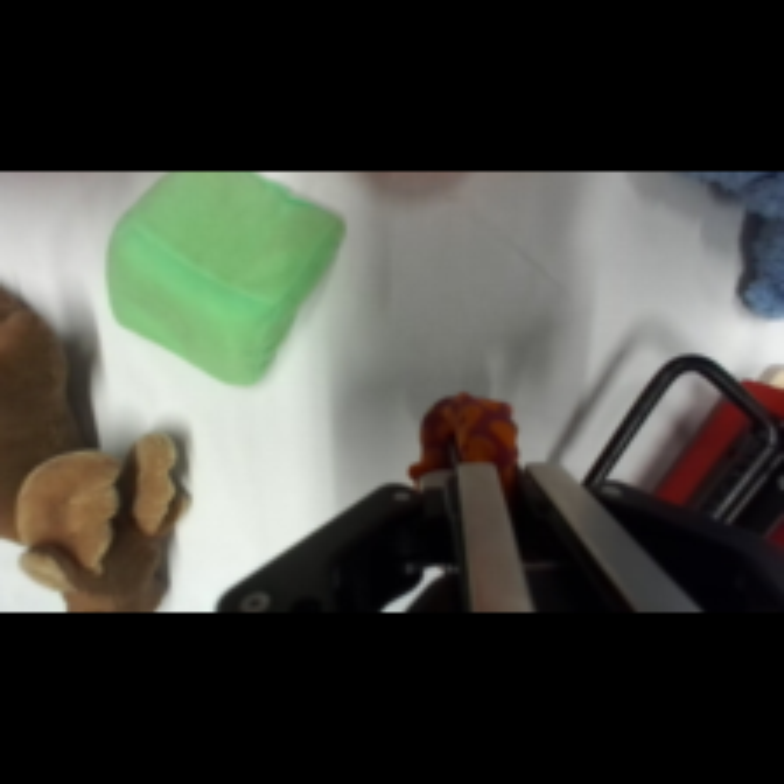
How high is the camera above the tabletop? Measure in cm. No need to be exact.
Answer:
23
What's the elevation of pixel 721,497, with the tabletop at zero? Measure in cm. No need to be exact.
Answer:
5
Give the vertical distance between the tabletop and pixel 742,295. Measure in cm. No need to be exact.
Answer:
0
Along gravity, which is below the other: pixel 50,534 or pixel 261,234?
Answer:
pixel 261,234
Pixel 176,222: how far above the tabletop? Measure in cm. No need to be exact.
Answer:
4
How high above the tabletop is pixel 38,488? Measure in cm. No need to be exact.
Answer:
5
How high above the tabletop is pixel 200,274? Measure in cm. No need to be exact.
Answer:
5
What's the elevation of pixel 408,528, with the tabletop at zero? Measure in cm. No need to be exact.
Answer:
14
